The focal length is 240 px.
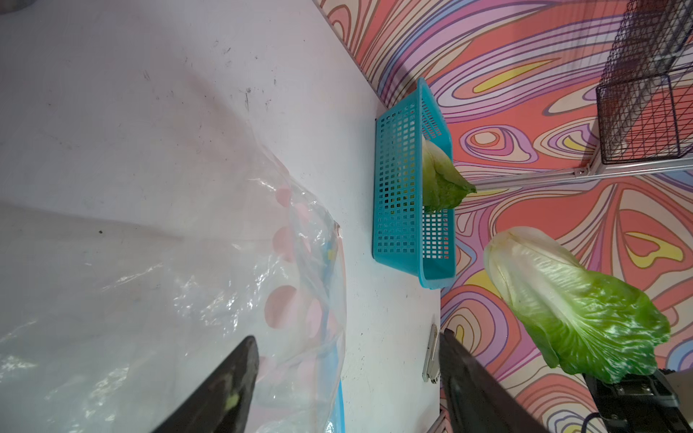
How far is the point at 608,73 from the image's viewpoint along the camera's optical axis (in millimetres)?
456

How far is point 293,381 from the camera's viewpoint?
284 mm

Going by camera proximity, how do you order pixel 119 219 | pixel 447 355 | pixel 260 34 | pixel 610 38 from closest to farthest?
pixel 447 355 → pixel 119 219 → pixel 260 34 → pixel 610 38

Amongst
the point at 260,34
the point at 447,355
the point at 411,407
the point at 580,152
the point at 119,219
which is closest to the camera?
the point at 447,355

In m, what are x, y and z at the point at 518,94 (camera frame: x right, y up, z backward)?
(0.382, 0.248, -0.541)

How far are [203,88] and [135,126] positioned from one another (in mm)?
68

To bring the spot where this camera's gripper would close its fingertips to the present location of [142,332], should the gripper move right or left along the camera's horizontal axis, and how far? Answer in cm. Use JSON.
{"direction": "left", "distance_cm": 14.7}

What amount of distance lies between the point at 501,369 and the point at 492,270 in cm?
64.3

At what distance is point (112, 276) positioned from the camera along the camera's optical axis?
16.2cm

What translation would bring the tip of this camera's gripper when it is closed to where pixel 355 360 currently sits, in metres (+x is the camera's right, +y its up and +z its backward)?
(0.013, -0.173, -0.295)

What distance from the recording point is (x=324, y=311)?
1.103 ft

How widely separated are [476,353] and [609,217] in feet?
1.774

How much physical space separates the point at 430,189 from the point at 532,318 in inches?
9.82

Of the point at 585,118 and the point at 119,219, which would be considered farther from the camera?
the point at 585,118

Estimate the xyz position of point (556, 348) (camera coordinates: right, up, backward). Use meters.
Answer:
(0.246, -0.150, -0.286)

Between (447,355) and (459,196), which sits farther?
(459,196)

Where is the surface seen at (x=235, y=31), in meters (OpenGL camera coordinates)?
(-0.117, 0.178, -0.253)

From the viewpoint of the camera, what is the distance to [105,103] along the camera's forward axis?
0.540 ft

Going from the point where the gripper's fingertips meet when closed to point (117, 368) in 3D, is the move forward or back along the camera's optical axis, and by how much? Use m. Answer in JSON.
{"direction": "forward", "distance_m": 0.066}

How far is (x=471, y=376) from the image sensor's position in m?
0.073

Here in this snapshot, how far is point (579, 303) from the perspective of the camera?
0.860ft

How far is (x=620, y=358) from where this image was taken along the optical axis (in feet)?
0.849

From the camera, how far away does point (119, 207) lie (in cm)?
16.6

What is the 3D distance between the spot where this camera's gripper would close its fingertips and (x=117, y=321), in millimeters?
169

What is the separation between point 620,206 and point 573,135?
0.260m

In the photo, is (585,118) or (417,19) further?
(585,118)

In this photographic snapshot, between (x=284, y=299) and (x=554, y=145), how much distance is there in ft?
2.676
